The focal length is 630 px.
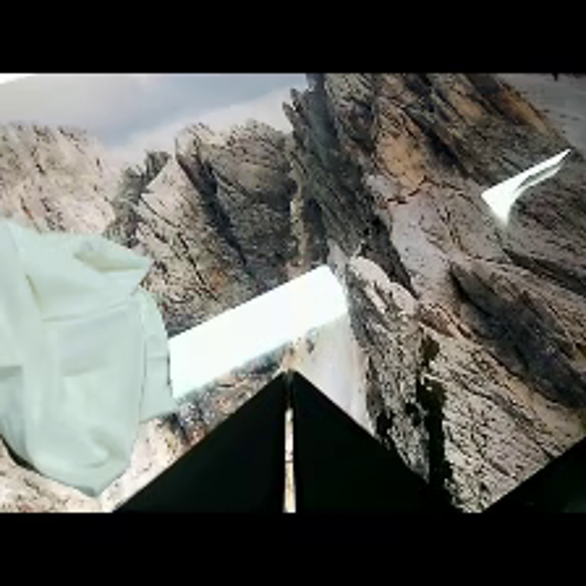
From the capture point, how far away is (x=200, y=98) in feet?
2.524

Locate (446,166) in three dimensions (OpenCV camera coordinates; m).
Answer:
(0.209, -0.167, 0.763)

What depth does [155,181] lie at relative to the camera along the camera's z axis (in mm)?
708

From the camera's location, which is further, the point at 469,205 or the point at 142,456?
the point at 469,205

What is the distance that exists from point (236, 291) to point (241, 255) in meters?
0.045

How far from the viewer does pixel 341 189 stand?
2.400 feet

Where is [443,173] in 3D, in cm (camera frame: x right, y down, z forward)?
(20.5, -15.6, 75.7)

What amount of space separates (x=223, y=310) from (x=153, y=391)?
11.1cm

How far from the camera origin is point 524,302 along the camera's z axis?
2.244 ft

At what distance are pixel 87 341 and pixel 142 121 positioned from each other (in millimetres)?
289

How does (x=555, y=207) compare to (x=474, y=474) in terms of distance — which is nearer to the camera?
(x=474, y=474)

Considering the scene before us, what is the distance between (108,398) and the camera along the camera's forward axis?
582 millimetres

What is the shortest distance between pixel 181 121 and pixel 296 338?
0.306 meters

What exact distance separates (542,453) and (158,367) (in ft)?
1.252

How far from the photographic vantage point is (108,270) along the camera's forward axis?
65.1cm

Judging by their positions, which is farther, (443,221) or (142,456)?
(443,221)

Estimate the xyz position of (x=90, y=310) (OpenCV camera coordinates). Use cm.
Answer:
(-18.0, 0.7, 61.8)

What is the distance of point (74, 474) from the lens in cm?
54.2

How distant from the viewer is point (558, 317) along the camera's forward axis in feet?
2.226

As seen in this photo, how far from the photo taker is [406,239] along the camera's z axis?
706 mm

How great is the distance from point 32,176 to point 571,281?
609mm
